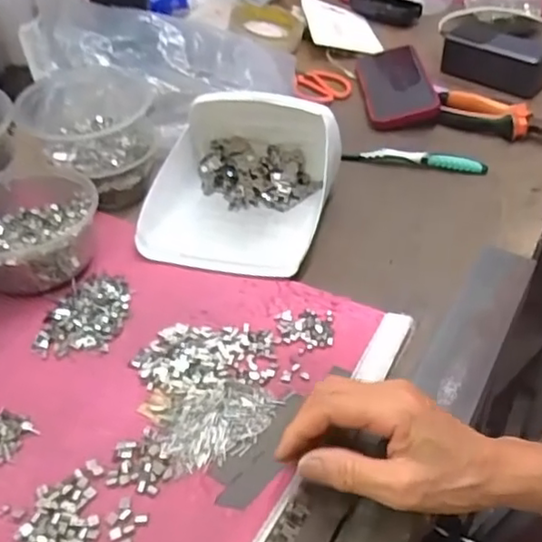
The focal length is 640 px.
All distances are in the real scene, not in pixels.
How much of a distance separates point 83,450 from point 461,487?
9.34 inches

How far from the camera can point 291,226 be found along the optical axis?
574 mm

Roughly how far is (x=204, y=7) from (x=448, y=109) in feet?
1.376

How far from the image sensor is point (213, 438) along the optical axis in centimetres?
41.8

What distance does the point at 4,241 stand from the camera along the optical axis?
1.798 ft

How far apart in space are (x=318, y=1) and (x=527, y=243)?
531 millimetres

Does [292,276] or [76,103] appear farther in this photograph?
[76,103]

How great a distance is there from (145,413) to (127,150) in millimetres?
277

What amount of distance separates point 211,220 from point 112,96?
0.559ft

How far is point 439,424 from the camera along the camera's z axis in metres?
0.346

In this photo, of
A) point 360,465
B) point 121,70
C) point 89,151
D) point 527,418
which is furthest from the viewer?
point 527,418

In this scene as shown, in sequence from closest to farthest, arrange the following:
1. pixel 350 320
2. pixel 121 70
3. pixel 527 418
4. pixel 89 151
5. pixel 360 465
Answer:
pixel 360 465, pixel 350 320, pixel 89 151, pixel 121 70, pixel 527 418

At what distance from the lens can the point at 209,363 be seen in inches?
18.07

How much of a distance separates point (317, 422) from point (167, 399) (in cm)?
12.9

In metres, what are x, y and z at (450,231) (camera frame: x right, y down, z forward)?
(0.168, -0.036, 0.575)

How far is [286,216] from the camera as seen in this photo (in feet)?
1.928

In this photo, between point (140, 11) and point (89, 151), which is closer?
point (89, 151)

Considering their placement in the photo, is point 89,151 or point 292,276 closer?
point 292,276

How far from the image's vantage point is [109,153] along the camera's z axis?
23.95 inches

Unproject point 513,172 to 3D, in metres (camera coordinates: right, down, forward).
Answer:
(0.252, -0.103, 0.633)

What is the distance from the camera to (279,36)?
0.876 m

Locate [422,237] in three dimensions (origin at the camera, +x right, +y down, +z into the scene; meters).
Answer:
(0.140, -0.031, 0.574)

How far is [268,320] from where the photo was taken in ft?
1.613
